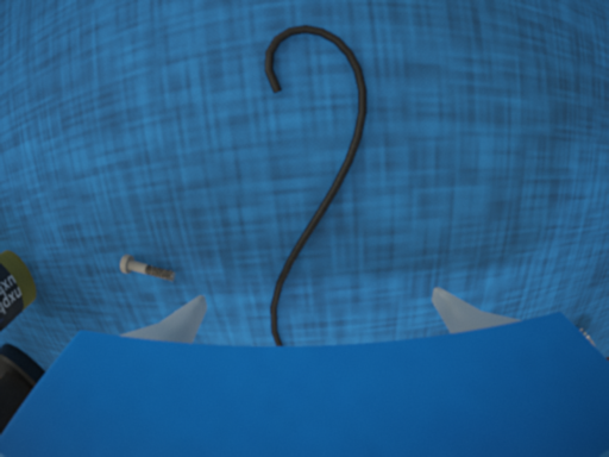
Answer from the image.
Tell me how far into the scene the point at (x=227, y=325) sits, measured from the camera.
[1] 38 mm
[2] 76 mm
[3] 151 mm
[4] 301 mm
3
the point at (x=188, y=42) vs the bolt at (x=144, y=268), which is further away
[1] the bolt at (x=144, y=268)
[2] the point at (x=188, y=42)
1
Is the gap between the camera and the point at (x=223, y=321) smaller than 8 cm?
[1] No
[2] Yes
1
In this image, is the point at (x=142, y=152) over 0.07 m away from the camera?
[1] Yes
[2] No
1
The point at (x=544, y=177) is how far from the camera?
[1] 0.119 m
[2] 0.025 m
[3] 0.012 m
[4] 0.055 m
1
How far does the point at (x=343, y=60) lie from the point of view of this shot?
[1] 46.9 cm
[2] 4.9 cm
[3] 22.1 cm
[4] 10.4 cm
4
